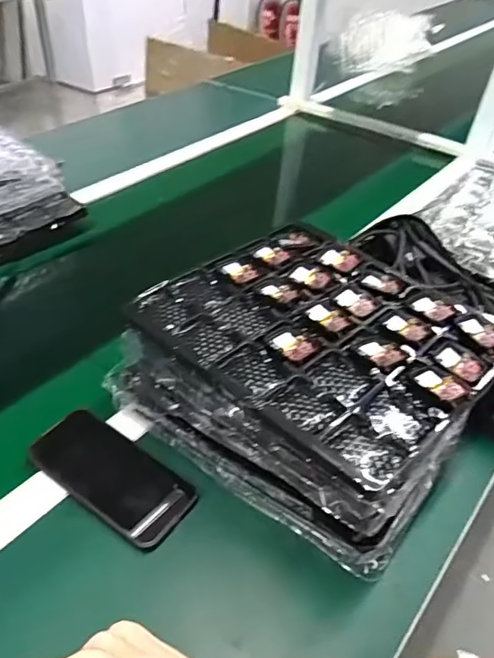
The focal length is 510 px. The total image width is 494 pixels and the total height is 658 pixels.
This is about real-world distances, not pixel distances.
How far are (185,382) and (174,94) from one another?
6.863ft

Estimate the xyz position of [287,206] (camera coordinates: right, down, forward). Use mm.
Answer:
(114, -346, 1527)

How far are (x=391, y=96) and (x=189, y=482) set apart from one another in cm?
162.3

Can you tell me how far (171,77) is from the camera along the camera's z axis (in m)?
2.202

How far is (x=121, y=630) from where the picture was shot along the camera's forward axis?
0.294 metres

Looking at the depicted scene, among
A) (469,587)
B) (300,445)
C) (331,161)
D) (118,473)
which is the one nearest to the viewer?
(300,445)

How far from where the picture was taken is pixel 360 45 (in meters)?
1.653

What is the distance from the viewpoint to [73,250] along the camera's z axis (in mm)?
862

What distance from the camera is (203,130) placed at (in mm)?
2308

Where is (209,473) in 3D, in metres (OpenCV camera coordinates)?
(-0.037, 0.140, 0.476)

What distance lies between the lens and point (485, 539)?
1166 mm

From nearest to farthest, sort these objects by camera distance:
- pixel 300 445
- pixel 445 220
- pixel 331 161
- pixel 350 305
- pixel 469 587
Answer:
1. pixel 300 445
2. pixel 350 305
3. pixel 445 220
4. pixel 469 587
5. pixel 331 161

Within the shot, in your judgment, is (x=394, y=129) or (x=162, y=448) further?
(x=394, y=129)

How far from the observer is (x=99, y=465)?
1.536ft

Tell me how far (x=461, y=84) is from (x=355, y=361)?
1.585 m

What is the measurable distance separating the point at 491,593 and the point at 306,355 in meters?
1.010

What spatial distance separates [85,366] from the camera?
60.0cm

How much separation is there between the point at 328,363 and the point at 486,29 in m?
1.574

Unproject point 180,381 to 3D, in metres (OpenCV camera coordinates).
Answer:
(-0.060, 0.048, 0.453)

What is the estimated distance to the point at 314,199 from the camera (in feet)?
4.839

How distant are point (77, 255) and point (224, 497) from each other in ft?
1.886

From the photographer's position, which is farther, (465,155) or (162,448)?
(465,155)

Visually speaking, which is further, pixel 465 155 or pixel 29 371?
pixel 465 155
